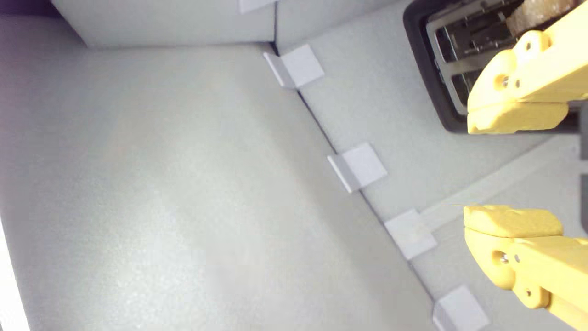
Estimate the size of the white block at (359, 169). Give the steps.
Real span ≈ 7.0 cm
Edges: (349, 150), (367, 185)
Span in pixels = √((367 - 349)² + (185 - 150)²) = 39 px
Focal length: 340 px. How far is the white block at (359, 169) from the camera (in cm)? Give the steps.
Depth = focal length · real span / span in pixels = 340 · 7.0 / 39 = 61.0 cm
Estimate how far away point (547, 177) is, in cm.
62.4
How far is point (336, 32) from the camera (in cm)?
67.8
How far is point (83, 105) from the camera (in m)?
0.410
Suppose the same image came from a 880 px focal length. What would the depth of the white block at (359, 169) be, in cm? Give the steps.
Depth = focal length · real span / span in pixels = 880 · 7.0 / 39 = 157.9 cm
